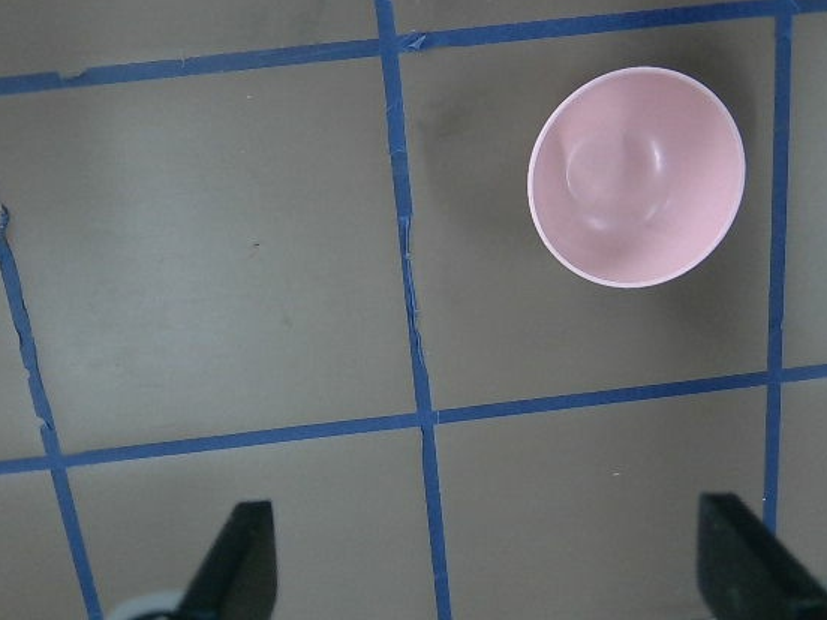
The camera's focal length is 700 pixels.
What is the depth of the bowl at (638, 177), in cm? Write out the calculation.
Real span ~ 11.9 cm
Edges: (635, 68), (635, 286)
Span in the image = 286 - 68 = 218 px
Distance = focal length * real span / span in the image = 700 * 11.9 / 218 = 38.2 cm
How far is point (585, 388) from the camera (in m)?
0.461
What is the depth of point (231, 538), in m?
0.128
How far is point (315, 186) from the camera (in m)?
0.419
